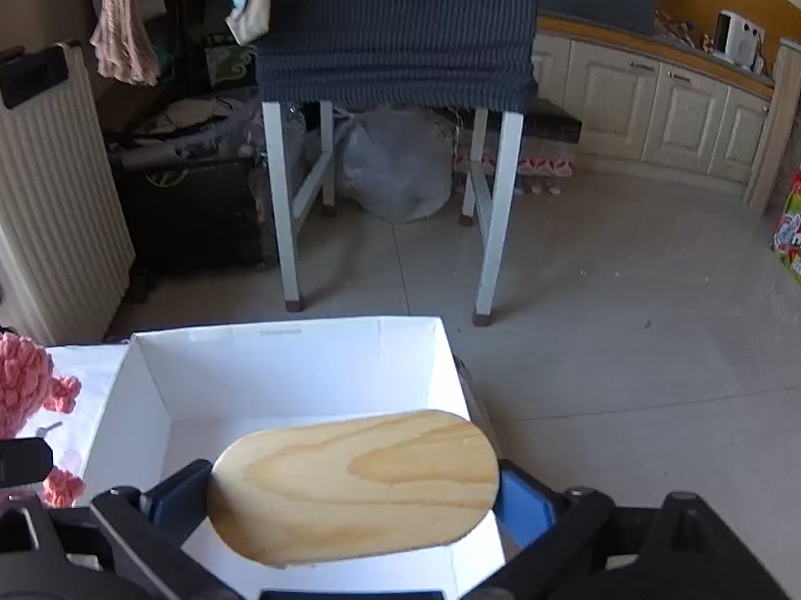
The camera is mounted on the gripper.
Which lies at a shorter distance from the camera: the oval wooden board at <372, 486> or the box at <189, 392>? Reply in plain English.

When the oval wooden board at <372, 486> and the box at <189, 392> are compared by distance to the camera, the closer is the oval wooden board.

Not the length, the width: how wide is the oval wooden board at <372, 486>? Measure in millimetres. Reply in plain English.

In reality, the oval wooden board at <372, 486> is 33mm wide.

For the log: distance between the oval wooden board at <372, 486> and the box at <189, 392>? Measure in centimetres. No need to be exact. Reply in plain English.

The 3D distance between the oval wooden board at <372, 486> and the box at <189, 392> comes to 36cm.

